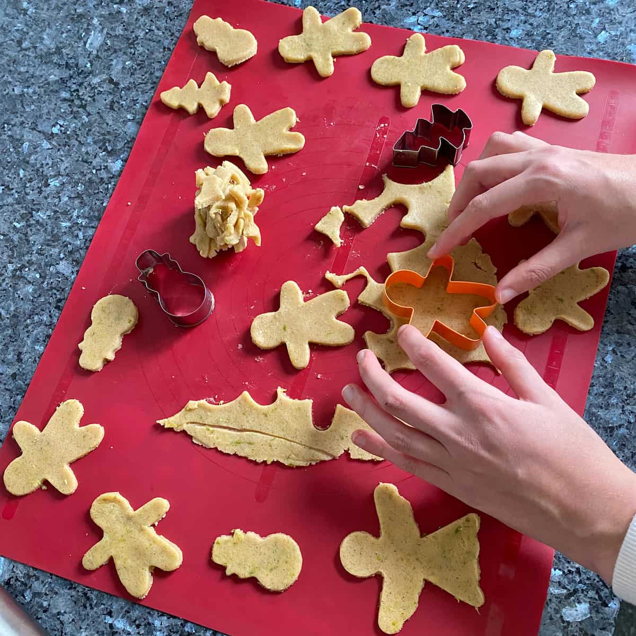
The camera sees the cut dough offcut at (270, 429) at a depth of 0.671 m.
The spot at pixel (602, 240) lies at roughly 0.653 m from the camera.
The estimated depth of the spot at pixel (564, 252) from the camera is 0.652 m.
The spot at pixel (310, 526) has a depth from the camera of 0.651 m.
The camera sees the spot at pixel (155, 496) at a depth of 0.670 m.
